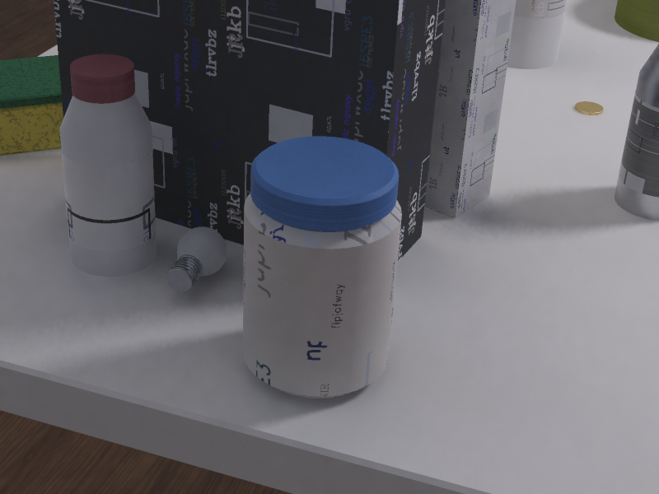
> Which one is deeper in the image, the jar at [320, 265] or the bulb at [197, 258]? Reply in plain English.
I'd go with the bulb.
> Which one is deeper in the image, the coin at [589, 108] or the spot at pixel [380, 257]? Reply in plain English.
I'd go with the coin at [589, 108].
> Which one is deeper in the image, the spot at pixel [436, 208] or the spot at pixel [327, 84]? Reply in plain English.
I'd go with the spot at pixel [436, 208].
> Which one is deeper in the image, the spot at pixel [492, 188] or the bottle at [108, 170]? Reply in plain English.
I'd go with the spot at pixel [492, 188].
